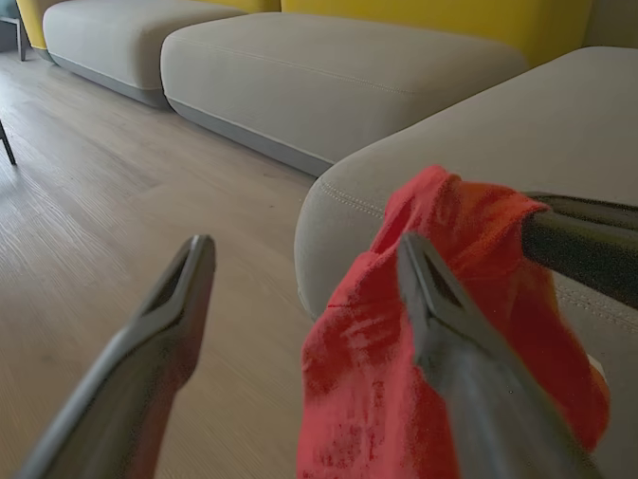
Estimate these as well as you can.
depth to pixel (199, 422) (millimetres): 731
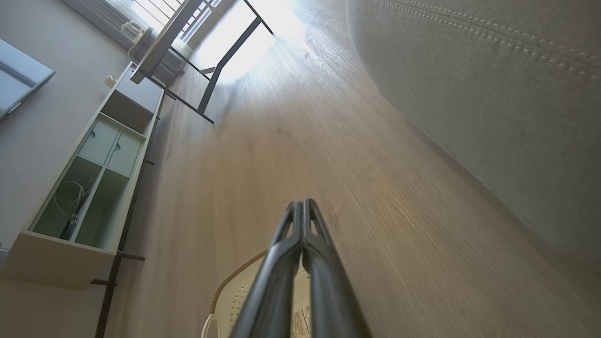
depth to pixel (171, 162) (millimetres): 1643
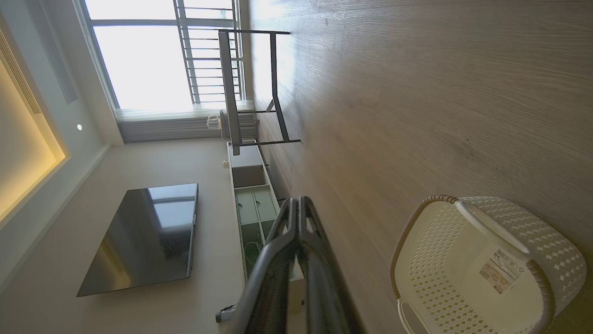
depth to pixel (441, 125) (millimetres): 522
